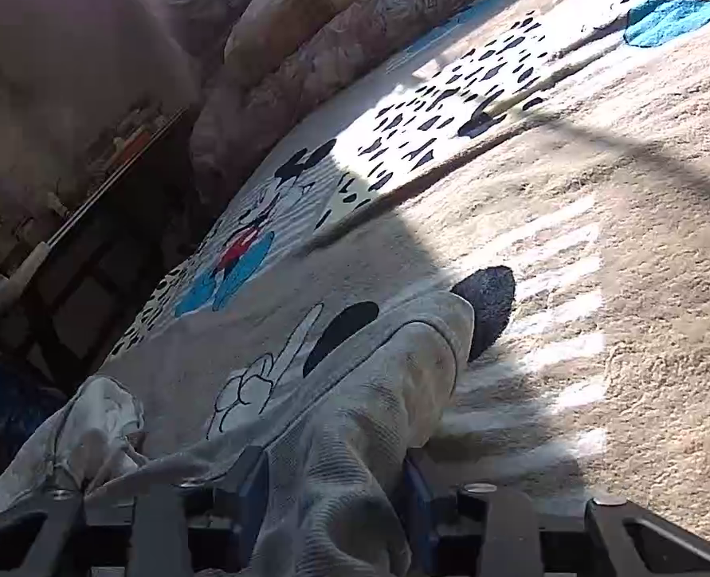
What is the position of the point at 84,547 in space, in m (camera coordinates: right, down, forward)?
(-0.041, 0.039, 0.078)

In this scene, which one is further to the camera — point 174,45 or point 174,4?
point 174,45

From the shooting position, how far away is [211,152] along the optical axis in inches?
52.79

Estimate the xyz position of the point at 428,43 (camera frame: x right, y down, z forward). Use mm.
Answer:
(118, -390, 886)

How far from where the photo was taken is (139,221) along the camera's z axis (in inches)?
80.67

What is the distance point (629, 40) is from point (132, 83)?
1726 mm

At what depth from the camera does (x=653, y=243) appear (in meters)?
0.227

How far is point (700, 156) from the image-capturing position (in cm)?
24.0

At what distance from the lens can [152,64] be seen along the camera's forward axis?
5.583 ft

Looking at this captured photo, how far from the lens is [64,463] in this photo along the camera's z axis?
401 mm

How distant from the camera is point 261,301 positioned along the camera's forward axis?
0.526 metres

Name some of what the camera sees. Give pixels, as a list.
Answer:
- low dark table (87, 229)

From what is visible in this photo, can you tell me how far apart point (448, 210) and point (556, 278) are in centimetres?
14.3

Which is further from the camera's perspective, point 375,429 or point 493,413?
point 493,413

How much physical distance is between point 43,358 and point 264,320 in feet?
3.413

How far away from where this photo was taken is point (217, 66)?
5.467 ft

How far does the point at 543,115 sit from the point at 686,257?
0.219 m

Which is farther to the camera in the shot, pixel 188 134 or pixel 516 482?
pixel 188 134
